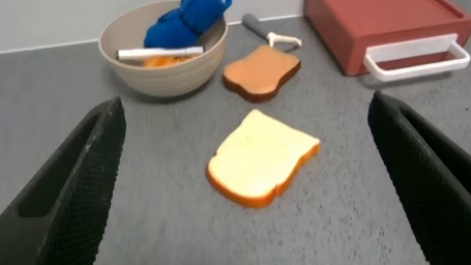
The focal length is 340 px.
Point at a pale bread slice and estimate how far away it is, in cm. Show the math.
Location: (262, 158)
Edges: (231, 133), (290, 183)
Size in pixels = √((290 - 231)² + (183 - 133)²) = 77 px
Real size ≈ 10.4 cm
Distance from the camera = focal length · real size / size in pixels = 340 · 10.4 / 77 = 45.9 cm
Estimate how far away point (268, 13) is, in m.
0.694
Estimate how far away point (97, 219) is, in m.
0.094
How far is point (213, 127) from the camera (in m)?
0.495
